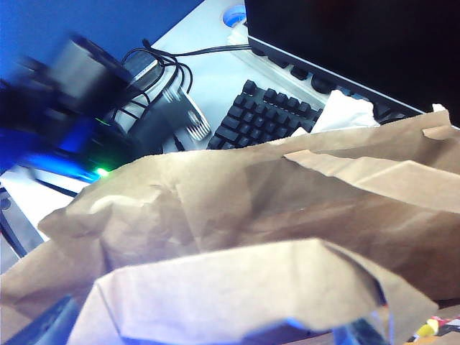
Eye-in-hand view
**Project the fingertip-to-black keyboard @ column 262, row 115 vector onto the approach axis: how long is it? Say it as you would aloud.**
forty-two centimetres

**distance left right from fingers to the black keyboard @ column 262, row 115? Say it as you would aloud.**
right by four centimetres

